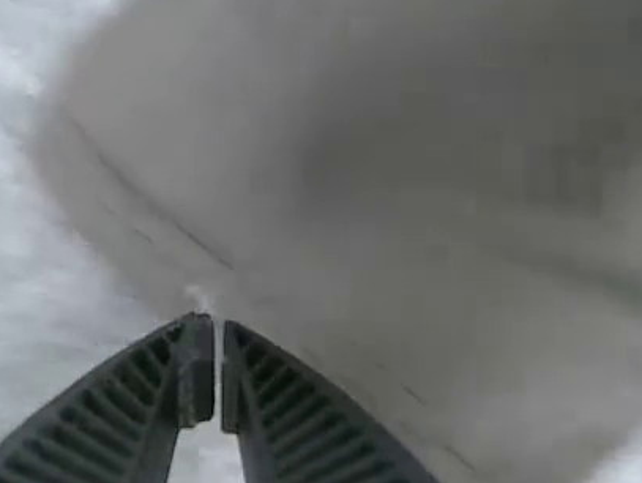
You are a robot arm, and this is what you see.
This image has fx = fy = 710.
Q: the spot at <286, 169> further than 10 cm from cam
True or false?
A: true
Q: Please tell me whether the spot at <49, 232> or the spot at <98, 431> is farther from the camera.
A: spot at <49, 232>
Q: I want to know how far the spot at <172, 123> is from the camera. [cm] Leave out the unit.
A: 20.6
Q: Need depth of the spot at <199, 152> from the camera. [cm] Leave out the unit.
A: 20.4
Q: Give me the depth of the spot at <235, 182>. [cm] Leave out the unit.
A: 20.8
